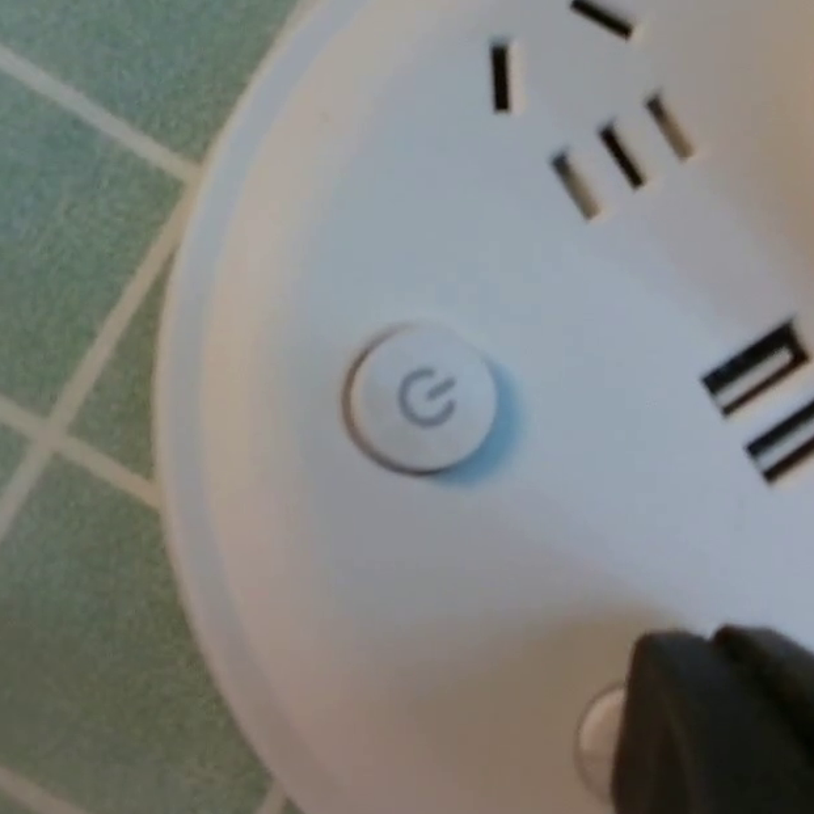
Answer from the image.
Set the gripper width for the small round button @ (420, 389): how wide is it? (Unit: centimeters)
About 1.5 cm.
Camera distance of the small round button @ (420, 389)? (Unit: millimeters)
About 121 mm.
